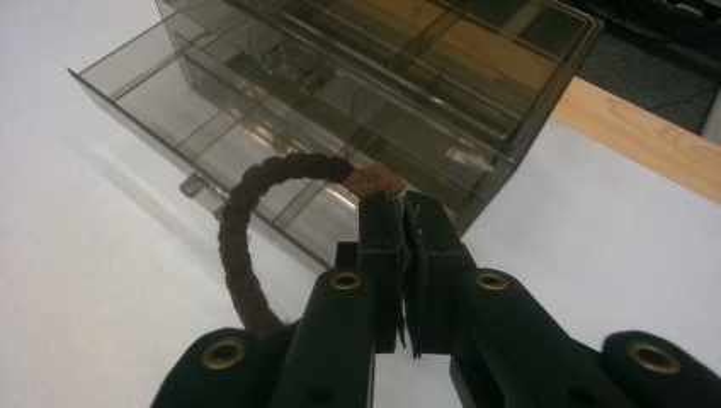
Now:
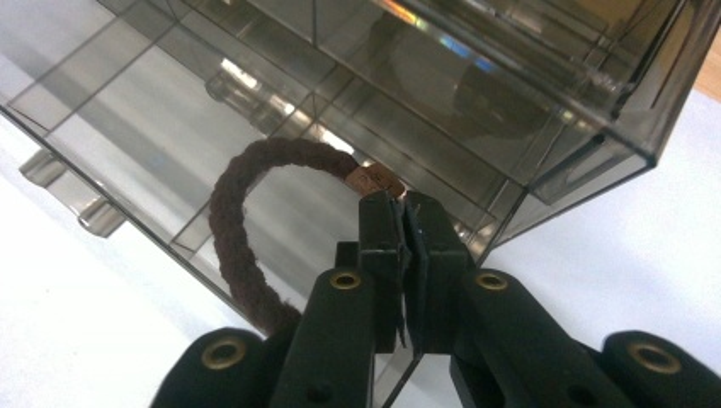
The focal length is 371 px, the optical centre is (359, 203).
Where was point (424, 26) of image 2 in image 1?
[411, 109]
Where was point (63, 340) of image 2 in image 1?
[176, 306]
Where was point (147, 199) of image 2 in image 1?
hidden
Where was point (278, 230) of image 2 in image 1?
[318, 237]
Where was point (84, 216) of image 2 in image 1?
[215, 213]
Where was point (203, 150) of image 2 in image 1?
hidden
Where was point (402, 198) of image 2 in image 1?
on the gripper
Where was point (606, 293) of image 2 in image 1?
[546, 280]
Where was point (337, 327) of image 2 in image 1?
on the gripper
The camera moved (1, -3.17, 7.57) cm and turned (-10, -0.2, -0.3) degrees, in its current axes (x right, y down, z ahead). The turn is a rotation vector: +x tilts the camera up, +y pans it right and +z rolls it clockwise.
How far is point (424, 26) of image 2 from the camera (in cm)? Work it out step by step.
In image 1: (411, 109)
Lens distortion: small
Without the rotation = (411, 109) rotated by (10, 0.2, 0.3) degrees = (416, 36)
Parallax in y = 36 - 26 = 10 px
Pixels from centre = 36 - 203 = -167 px
Depth = (focal length × move down - pixels from centre × move ahead) / parallax = (371 × (-3.17) - (-167) × 7.57) / 10 = (-1176.07 - (-1264.19)) / 10 = 88.12 / 10 = 8.8 cm
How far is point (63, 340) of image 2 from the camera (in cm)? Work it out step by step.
In image 1: (176, 306)
Lens distortion: small
Without the rotation = (176, 306) rotated by (10, 0.2, 0.3) degrees = (183, 238)
Parallax in x = 183 - 63 = 120 px
Pixels from centre = 183 - 359 = -176 px
Depth = (focal length × move right - pixels from centre × move ahead) / parallax = (371 × 1 - (-176) × 7.57) / 120 = (371 - (-1332.32)) / 120 = 1703.32 / 120 = 14.2 cm
